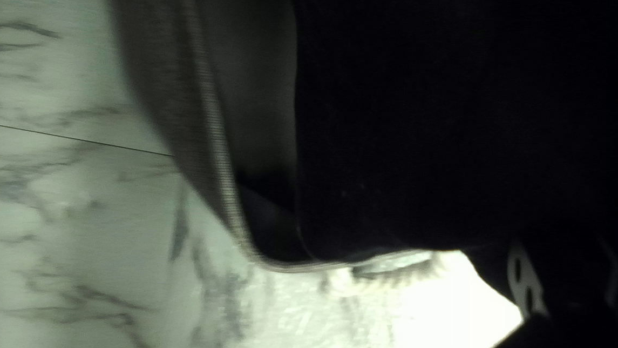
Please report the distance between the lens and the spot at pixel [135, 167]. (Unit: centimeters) 44 cm
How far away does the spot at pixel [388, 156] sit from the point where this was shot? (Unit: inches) 6 in
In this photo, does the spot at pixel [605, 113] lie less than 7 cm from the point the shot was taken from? No
